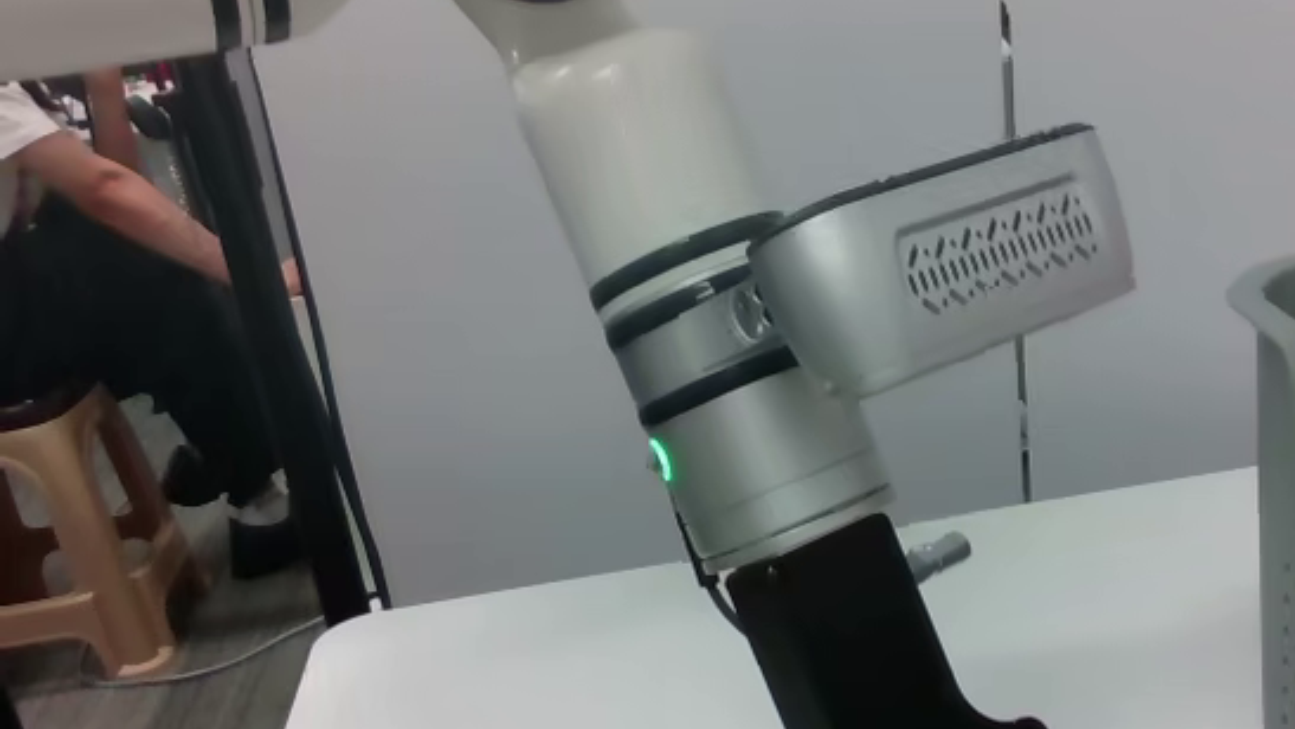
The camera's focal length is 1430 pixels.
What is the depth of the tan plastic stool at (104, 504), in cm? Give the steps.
Actual span ≈ 41.7 cm
Edge pixels: (104, 394), (104, 668)
Span in pixels = 668 - 394 = 274 px
Distance from the camera = focal length * actual span / span in pixels = 1430 * 41.7 / 274 = 217.6 cm
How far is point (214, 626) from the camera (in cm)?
232.5
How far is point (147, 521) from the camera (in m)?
2.32
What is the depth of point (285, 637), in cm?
226.8
